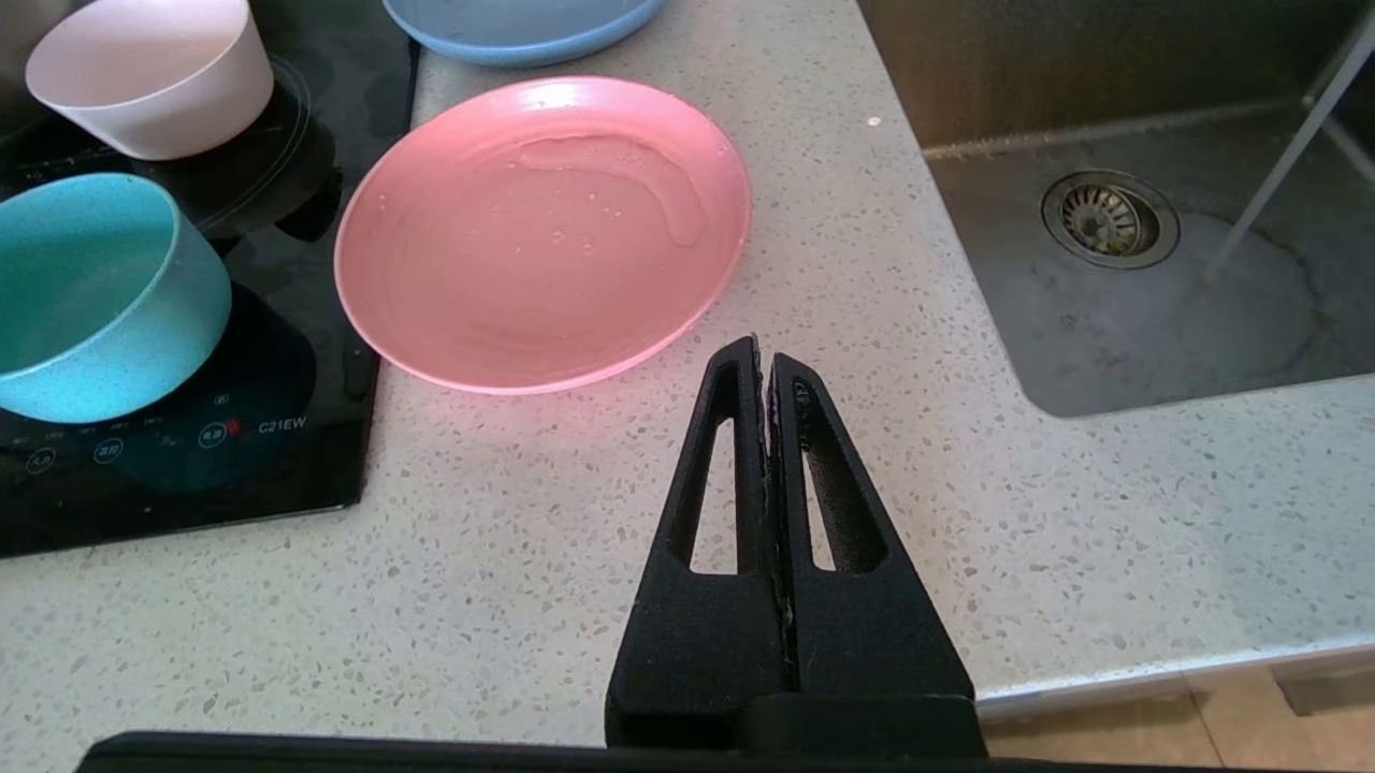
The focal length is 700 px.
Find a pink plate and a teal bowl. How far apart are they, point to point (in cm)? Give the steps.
Pink plate: pixel (543, 232), depth ≈ 37.0 cm
Teal bowl: pixel (98, 296), depth ≈ 35.9 cm
Difference in the image plane ≈ 23.3 cm
Depth difference = 37.0 - 35.9 = 1.1 cm
Total distance = √(difference in the image plane² + depth difference²) = √(23.3² + 1.1²) = 23.3 cm
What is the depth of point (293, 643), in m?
0.273
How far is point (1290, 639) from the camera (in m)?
0.241
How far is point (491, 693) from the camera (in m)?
0.257
